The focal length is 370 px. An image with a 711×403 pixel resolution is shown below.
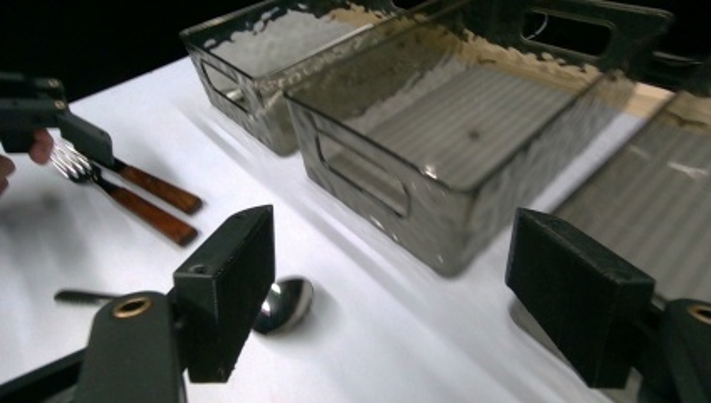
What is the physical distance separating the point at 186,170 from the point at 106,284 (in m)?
0.118

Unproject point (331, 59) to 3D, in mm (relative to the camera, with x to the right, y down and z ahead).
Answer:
(-20, -117, 300)

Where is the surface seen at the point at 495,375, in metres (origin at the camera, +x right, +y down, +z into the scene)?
(0.070, 0.087, 0.181)

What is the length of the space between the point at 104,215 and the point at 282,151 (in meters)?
0.155

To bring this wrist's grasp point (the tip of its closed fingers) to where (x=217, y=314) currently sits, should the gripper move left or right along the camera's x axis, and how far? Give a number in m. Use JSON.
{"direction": "left", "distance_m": 0.034}

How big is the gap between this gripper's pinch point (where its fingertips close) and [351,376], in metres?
0.115

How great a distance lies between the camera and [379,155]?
0.652 feet

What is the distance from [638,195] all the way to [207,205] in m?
0.315

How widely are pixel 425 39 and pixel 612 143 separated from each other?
17.8 cm

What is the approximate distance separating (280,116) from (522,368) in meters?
0.239

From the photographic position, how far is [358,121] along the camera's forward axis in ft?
1.048

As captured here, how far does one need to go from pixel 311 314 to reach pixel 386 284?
0.049 metres

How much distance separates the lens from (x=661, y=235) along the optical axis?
0.223 meters

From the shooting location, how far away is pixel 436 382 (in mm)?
182

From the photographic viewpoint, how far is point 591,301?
0.070m

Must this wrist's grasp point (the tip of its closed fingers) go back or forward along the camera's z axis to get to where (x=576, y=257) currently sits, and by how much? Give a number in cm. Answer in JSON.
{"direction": "back", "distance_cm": 3.9}

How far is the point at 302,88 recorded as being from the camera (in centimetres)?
26.0

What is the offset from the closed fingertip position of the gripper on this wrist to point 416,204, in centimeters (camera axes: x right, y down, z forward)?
(2.5, -0.5, 8.8)

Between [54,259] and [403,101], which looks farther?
[403,101]

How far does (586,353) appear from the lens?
0.236 ft

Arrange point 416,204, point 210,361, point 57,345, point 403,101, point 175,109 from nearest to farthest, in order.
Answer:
point 210,361 < point 416,204 < point 57,345 < point 403,101 < point 175,109

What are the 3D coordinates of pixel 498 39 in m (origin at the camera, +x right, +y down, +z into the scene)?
(0.151, -0.169, 0.380)

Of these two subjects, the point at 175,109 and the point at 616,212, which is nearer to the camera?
the point at 616,212

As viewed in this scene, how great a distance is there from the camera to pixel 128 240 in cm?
27.6

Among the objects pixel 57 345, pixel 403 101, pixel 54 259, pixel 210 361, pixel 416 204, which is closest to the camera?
pixel 210 361

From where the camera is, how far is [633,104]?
31.2 centimetres

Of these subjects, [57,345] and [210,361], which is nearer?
[210,361]
